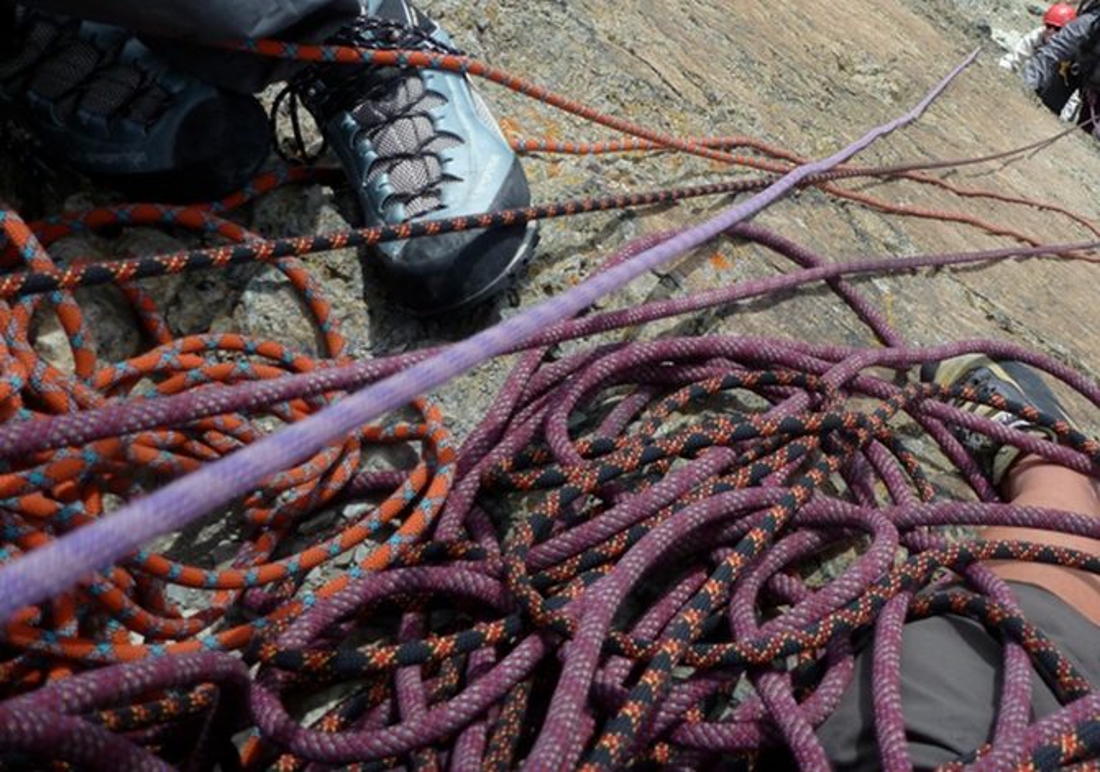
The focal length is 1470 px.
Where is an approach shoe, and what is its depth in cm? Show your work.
Pixel: (1005, 388)
Edges: (954, 357), (1048, 439)
Size in the image = sqrt((1048 - 954)^2 + (439 - 357)^2) = 125 px
Physical size ≈ 13.0 cm
Distance from the camera = focal length * physical size / size in the image = 1470 * 13.0 / 125 = 152.9 cm
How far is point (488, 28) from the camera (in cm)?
180.2
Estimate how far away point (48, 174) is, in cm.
142.0
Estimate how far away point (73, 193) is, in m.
1.420
